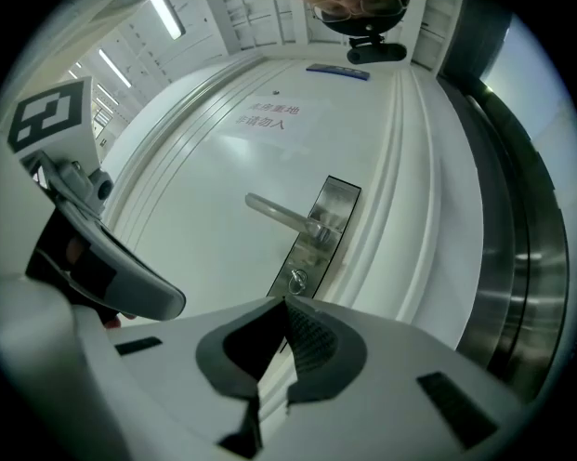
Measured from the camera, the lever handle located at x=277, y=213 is 201 millimeters away.
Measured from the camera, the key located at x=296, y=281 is 217 millimeters away.
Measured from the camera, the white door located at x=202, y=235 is 275 millimeters away.
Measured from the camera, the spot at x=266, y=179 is 292 millimeters away.
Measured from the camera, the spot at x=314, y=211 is 251 millimeters away.
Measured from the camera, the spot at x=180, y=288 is 249 millimeters away.
